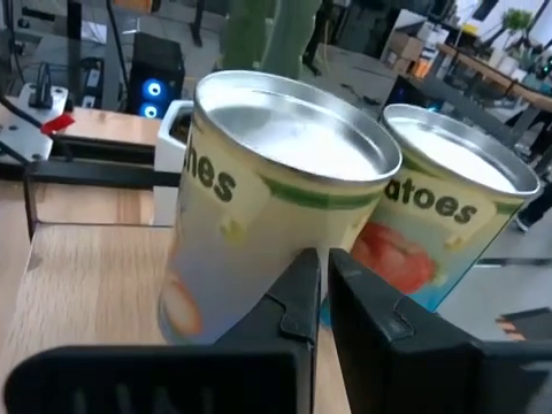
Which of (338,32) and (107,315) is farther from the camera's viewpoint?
(338,32)

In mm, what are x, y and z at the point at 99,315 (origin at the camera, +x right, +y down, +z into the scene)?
(-71, 44, 154)

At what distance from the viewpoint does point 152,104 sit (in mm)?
1779

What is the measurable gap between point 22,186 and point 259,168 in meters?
0.401

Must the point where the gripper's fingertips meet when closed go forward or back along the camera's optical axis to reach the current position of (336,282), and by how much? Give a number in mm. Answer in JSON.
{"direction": "back", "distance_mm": 18}

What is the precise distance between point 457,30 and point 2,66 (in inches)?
154.20

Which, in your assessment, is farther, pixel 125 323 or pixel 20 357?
pixel 125 323

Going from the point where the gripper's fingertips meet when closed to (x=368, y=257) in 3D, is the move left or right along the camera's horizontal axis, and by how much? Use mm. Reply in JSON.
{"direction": "right", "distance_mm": 22}

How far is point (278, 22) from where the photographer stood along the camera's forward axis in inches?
10.42

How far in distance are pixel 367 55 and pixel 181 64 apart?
3527 millimetres

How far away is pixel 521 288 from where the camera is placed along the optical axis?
1.944m

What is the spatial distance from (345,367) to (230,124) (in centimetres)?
7.3

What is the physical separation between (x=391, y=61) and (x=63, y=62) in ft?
11.739

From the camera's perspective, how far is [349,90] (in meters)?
3.636

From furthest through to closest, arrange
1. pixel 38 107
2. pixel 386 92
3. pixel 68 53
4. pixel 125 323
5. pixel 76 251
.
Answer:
pixel 386 92, pixel 68 53, pixel 38 107, pixel 76 251, pixel 125 323

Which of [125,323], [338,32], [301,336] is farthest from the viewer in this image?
[338,32]

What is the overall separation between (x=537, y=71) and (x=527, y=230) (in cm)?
123.0

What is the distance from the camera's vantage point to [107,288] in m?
0.165

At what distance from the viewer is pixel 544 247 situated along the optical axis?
2410 mm

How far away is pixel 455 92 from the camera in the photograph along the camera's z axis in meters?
3.308

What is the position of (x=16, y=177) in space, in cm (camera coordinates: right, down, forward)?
(-27.0, -3.1, 40.5)

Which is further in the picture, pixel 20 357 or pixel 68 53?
pixel 68 53

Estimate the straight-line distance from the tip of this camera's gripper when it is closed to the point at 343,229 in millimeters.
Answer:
13

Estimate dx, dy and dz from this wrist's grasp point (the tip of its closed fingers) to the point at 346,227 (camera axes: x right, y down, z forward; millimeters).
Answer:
(5, -12, 3)

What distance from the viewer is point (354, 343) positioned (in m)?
0.078

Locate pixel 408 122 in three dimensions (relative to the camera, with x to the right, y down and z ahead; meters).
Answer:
(0.056, -0.036, 0.156)

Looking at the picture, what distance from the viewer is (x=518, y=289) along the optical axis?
1.934 meters
